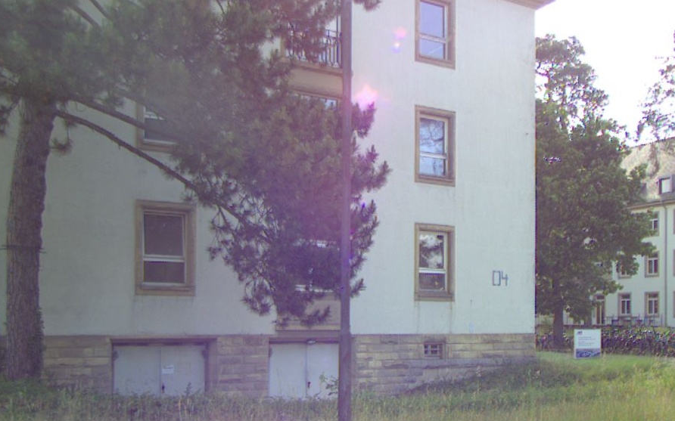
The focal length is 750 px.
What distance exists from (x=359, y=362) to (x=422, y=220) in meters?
4.65

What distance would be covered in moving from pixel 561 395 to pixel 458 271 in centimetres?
1197

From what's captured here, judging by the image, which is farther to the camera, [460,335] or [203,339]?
[460,335]

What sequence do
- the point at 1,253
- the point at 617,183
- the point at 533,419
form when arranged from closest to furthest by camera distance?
the point at 533,419 → the point at 1,253 → the point at 617,183

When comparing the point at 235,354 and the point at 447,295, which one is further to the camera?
the point at 447,295

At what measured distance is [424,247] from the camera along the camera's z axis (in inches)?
1046

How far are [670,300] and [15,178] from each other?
6283 centimetres

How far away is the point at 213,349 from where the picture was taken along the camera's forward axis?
19.1 meters

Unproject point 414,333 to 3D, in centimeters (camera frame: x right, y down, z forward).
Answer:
(232, 358, 2223)

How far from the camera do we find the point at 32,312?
13.7 m

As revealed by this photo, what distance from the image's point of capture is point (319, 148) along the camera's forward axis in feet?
32.4

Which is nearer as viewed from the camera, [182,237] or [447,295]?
[182,237]

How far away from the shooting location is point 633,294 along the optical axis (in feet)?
224

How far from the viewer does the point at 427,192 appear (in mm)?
23082

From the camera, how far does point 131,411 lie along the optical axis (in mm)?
9110

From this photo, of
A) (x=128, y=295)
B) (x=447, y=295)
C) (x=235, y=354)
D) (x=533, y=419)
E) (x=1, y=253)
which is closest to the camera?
(x=533, y=419)

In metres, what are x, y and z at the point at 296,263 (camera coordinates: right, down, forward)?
(-0.68, 0.85, 12.32)

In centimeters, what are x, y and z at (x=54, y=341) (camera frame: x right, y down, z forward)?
(-658, 292, 1711)

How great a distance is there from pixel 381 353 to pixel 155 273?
704cm

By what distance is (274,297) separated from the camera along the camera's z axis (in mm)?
11869

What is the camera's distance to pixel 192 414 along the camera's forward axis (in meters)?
8.63

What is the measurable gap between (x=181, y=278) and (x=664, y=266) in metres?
57.3

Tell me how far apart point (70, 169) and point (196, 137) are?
8.30 metres
